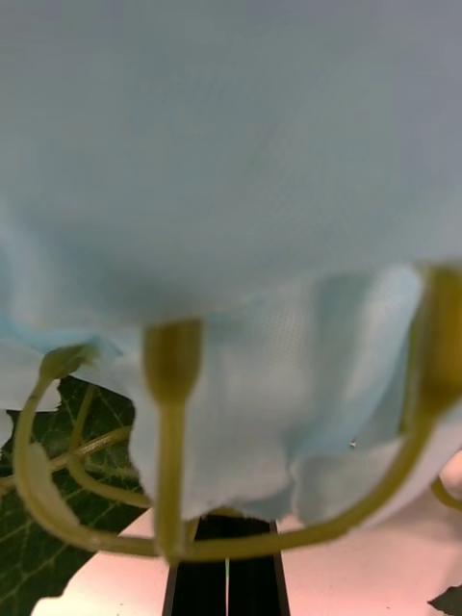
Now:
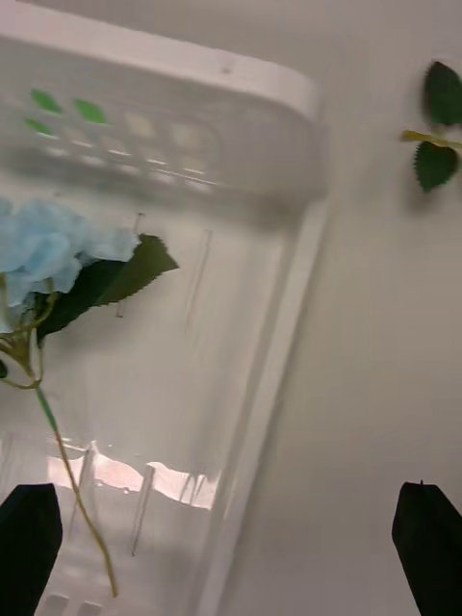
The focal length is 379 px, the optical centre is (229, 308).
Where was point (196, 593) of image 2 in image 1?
out of view
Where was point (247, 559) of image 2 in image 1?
out of view
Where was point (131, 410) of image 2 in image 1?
out of view
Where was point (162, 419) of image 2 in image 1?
out of view
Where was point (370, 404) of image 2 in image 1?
out of view
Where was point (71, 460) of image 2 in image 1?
out of view
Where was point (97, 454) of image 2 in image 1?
out of view
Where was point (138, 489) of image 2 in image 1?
out of view
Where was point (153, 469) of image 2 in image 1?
out of view
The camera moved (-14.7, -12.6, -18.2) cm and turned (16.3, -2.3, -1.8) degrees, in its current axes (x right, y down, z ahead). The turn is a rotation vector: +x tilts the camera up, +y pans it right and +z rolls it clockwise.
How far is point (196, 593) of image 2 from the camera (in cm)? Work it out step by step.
Match in image 1: out of view, so can't triangulate
Estimated depth ~ 27.6 cm
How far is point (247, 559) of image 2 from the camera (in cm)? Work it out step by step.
Match in image 1: out of view, so can't triangulate
Estimated depth ~ 29.1 cm
